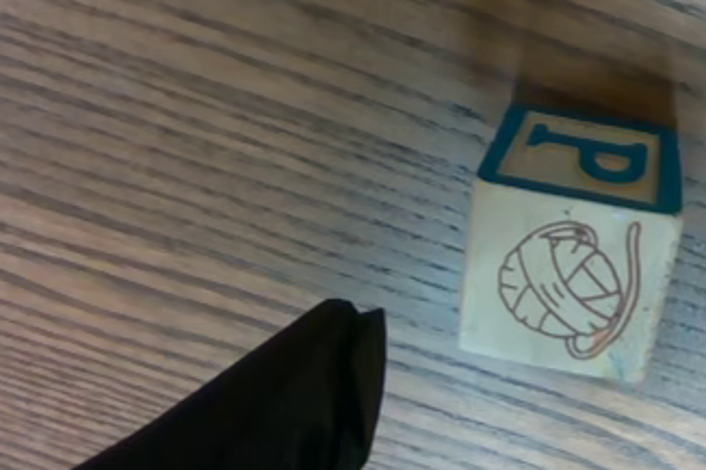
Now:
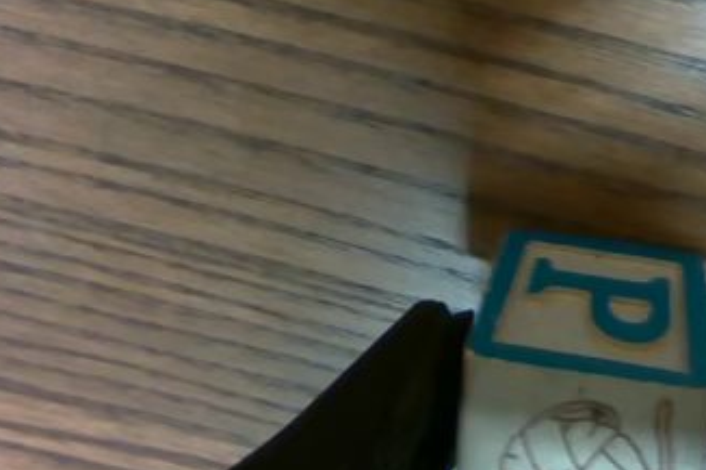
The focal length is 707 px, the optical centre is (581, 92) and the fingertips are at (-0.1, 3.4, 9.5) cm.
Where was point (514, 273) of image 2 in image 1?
[516, 132]
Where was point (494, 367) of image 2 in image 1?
[497, 191]
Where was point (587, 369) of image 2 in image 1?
[573, 196]
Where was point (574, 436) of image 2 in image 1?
[560, 252]
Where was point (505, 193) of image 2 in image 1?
[528, 71]
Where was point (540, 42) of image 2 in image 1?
out of view
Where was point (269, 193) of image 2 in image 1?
[325, 57]
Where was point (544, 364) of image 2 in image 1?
[537, 190]
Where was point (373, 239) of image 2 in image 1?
[411, 104]
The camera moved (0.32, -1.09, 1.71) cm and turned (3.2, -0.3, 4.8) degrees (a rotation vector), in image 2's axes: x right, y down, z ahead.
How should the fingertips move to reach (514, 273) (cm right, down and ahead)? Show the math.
Same point in image 1: (516, 132)
Lens distortion: small
Corrected for the turn = (516, 132) rotated by (-3.2, 0.3, -4.8) degrees = (525, 177)
Parallax in y = 177 − 273 = -96 px
Pixels from centre = 177 − 92 = 85 px
Depth = (focal length × move down − pixels from centre × move ahead) / parallax = (707 × (-1.09) − 85 × 1.71) / (-96) = (-770.63 − 145.35) / (-96) = -915.98 / (-96) = 9.5 cm
Right of the camera = (x − centre x) × depth / focal length = (514 − 581) × 9.5 / 707 = -0.9 cm
Down from the camera = (y − centre y) × depth / focal length = (273 − 92) × 9.5 / 707 = 2.4 cm
From the fingertips = (right, down, depth) − fingertips = (-0.9, 2.4, 9.5) − (-0.1, 3.4, 9.5) = (-0.8, -1.0, 0.0) cm
If I closed now, would that point be between the fingertips? yes
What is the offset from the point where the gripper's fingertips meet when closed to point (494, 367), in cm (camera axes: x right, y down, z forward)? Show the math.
Same point in image 1: (497, 191)
Lens distortion: small
Corrected for the turn = (497, 191) rotated by (-3.2, 0.3, -4.8) degrees = (510, 238)
Parallax in y = 238 − 367 = -129 px
Pixels from centre = 238 − 92 = 146 px
Depth = (focal length × move down − pixels from centre × move ahead) / parallax = (707 × (-1.09) − 146 × 1.71) / (-129) = (-770.63 − 249.66) / (-129) = -1020.29 / (-129) = 7.9 cm
Right of the camera = (x − centre x) × depth / focal length = (494 − 581) × 7.9 / 707 = -1.0 cm
Down from the camera = (y − centre y) × depth / focal length = (367 − 92) × 7.9 / 707 = 3.1 cm
From the fingertips = (right, down, depth) − fingertips = (-1.0, 3.1, 7.9) − (-0.1, 3.4, 9.5) = (-0.9, -0.3, -1.6) cm
If I closed now, would that point be between the fingertips? yes
